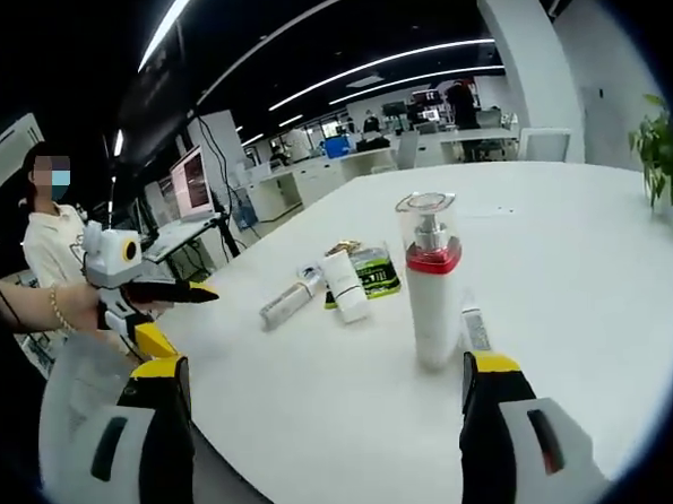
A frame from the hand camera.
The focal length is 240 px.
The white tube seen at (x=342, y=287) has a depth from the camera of 33.8 centimeters.
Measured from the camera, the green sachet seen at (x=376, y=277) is 38.2 centimeters away.
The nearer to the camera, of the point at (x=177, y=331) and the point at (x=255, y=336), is the point at (x=255, y=336).
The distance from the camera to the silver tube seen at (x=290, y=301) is 36.2 centimeters.
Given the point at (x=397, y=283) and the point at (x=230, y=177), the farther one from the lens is the point at (x=230, y=177).
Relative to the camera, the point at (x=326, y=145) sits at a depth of 276.8 centimeters.
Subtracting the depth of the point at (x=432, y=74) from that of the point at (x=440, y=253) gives -417.0 centimeters.
